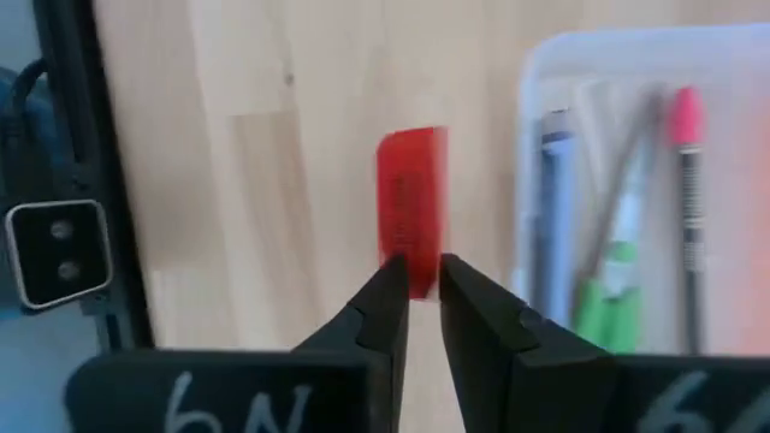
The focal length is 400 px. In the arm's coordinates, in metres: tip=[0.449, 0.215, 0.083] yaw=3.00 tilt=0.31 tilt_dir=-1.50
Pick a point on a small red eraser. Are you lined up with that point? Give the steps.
Small red eraser: pixel (410, 197)
Spot straight below the gripper: (421, 285)
Error right in the image ~ -0.003 m
Error up in the image ~ 0.024 m
Image right, in the arm's axes = (cos(yaw), sin(yaw)) = (cos(3.00), sin(3.00)) = (-0.990, 0.141)
Image up, in the arm's axes = (-sin(yaw), cos(yaw)) = (-0.141, -0.990)
Move = error right * image right + error up * image up = -0.003 * (-0.990, 0.141) + 0.024 * (-0.141, -0.990) = (0.000, -0.024) m
New position = tip + move = (0.449, 0.215) + (0.000, -0.024) = (0.449, 0.191) m
Length of the move = sqrt(0.000**2 + (-0.024)**2) = 0.024 m
Lined up (within 0.02 m)? 0.024 >= 0.02, so no
